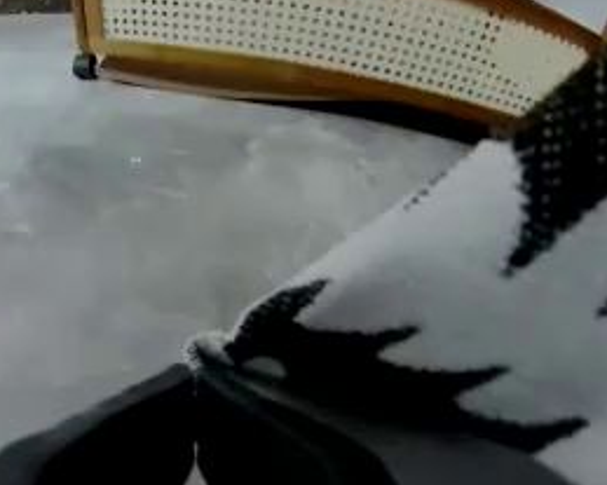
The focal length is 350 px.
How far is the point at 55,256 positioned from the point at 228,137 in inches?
8.89

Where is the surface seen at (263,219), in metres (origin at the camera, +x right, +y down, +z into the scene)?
(-0.035, -0.020, 0.316)

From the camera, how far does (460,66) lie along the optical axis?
0.381m

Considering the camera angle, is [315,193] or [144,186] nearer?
[144,186]

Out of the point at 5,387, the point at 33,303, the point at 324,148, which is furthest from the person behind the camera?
the point at 324,148

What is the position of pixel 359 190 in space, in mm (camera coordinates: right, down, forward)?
(59, -52, 372)

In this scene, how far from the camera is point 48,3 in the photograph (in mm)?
525

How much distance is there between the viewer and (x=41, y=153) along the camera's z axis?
29.4 centimetres

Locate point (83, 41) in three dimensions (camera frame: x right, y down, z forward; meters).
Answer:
(-0.269, -0.257, 0.344)

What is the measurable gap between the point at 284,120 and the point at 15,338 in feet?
1.194

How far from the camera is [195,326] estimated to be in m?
0.237

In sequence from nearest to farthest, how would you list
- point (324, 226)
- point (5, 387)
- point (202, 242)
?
1. point (5, 387)
2. point (202, 242)
3. point (324, 226)

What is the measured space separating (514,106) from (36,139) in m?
0.575

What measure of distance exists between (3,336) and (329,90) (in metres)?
0.411

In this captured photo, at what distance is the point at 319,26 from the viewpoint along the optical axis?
34.8 cm

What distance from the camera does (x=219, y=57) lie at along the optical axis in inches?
14.66

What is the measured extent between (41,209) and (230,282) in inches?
7.20

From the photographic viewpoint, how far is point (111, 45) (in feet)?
1.156

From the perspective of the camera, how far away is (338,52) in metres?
0.371

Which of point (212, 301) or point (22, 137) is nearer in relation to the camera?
point (212, 301)

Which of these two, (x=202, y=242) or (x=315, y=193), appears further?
(x=315, y=193)

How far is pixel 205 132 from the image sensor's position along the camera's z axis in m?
0.374

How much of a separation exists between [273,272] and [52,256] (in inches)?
6.96
